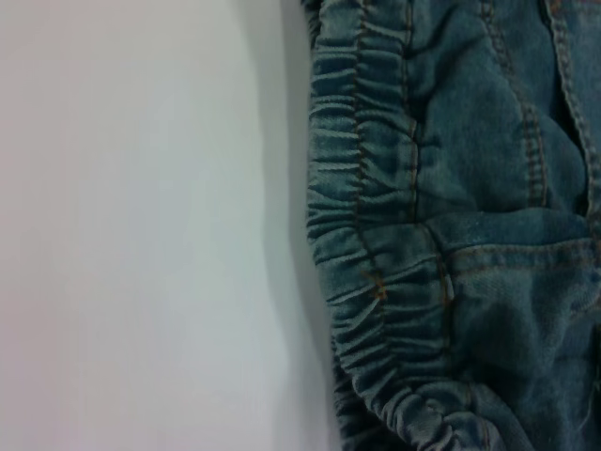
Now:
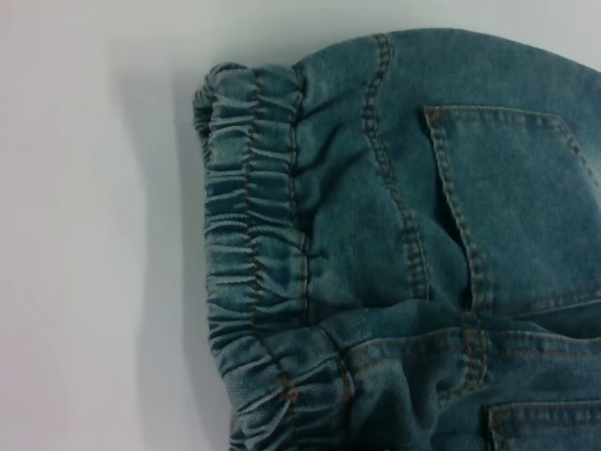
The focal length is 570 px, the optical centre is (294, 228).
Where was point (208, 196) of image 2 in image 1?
[316, 75]
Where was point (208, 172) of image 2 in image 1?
[318, 47]
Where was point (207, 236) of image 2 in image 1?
[311, 118]
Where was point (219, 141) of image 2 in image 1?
[331, 11]
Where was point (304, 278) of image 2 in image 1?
[414, 168]
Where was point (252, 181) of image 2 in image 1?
[362, 61]
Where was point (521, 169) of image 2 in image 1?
out of view
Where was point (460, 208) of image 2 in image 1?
[579, 108]
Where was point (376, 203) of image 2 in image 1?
[494, 93]
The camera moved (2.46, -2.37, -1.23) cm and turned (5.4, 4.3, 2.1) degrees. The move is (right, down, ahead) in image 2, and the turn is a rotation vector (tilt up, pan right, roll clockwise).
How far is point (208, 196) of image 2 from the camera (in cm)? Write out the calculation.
Match in image 1: (316, 75)
Lens distortion: small
Corrected for the turn = (316, 75) rotated by (-5.4, -4.3, -2.1) degrees = (269, 131)
Parallax in y = 131 - 196 = -65 px
Pixels from centre = 131 - 228 = -97 px
Depth = (focal length × move down - pixels from centre × move ahead) / parallax = (570 × (-2.37) - (-97) × (-1.23)) / (-65) = (-1350.9 - 119.31) / (-65) = -1470.21 / (-65) = 22.6 cm
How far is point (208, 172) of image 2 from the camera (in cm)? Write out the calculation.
Match in image 1: (318, 47)
Lens distortion: small
Corrected for the turn = (318, 47) rotated by (-5.4, -4.3, -2.1) degrees = (270, 105)
Parallax in y = 105 - 172 = -67 px
Pixels from centre = 105 - 228 = -123 px
Depth = (focal length × move down - pixels from centre × move ahead) / parallax = (570 × (-2.37) - (-123) × (-1.23)) / (-67) = (-1350.9 - 151.29) / (-67) = -1502.19 / (-67) = 22.4 cm
